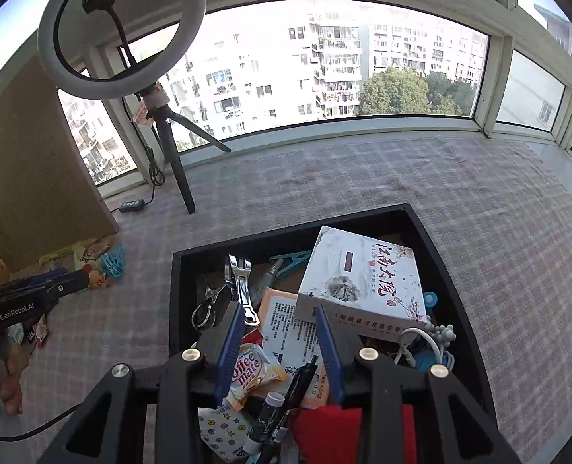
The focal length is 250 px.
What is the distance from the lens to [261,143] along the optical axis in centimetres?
47.7

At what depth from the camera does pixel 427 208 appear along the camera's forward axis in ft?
1.146

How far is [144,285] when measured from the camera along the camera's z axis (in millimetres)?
319

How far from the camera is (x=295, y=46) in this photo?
36.2cm

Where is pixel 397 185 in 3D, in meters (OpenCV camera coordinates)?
(0.190, -0.082, 0.386)

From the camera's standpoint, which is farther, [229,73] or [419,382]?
[229,73]

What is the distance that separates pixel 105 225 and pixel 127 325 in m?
0.216

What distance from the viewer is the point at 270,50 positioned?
0.361 meters

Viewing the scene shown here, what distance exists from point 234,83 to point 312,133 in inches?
7.45

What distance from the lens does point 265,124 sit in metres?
0.481

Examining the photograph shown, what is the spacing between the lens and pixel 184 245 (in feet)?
1.168

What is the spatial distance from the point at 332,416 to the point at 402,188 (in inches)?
14.02

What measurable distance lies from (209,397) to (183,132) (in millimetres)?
513

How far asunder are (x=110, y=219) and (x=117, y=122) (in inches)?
7.23

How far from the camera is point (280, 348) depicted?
20.5 centimetres

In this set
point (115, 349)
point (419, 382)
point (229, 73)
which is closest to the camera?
point (419, 382)

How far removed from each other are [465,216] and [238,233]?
1.230 feet

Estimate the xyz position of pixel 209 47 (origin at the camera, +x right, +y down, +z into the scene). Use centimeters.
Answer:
(-13.4, -33.5, 33.4)

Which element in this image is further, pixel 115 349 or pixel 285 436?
pixel 115 349

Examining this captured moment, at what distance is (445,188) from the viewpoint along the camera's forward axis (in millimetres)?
373

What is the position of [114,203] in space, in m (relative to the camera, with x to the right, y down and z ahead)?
(-0.385, -0.070, 0.454)

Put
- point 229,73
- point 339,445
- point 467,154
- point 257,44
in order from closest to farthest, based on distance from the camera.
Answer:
1. point 339,445
2. point 257,44
3. point 229,73
4. point 467,154

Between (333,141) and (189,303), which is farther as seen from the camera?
(333,141)
